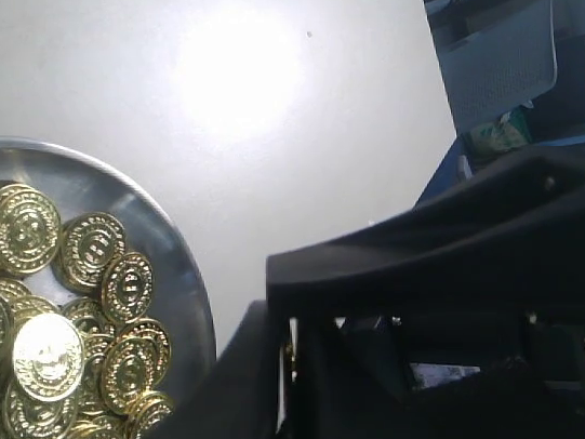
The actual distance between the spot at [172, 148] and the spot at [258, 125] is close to 93 mm.
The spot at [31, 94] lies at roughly 233 mm from the camera.
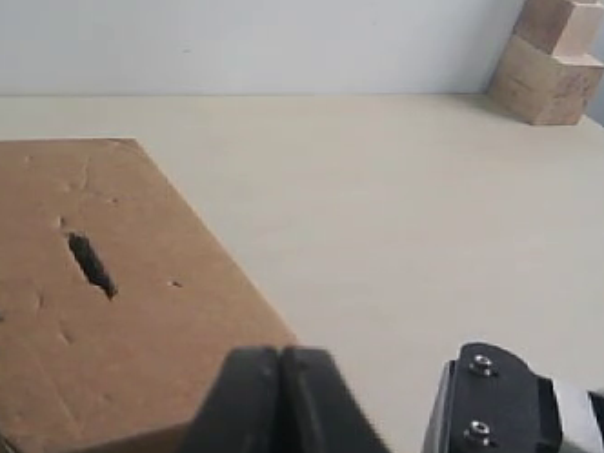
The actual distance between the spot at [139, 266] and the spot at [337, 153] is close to 428 mm.
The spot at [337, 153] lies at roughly 795 mm from the camera.
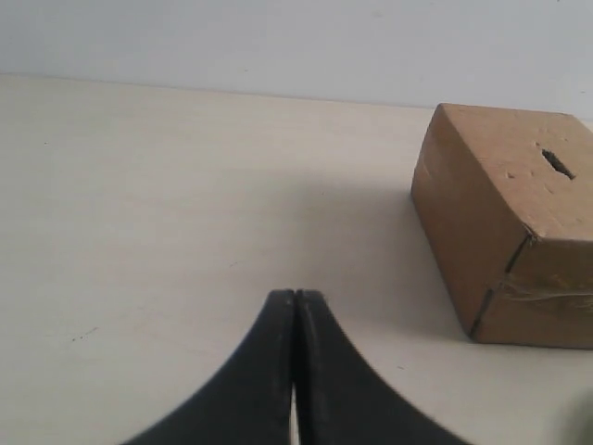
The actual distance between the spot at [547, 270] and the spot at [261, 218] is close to 239 mm.
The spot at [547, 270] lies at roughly 289 mm from the camera.
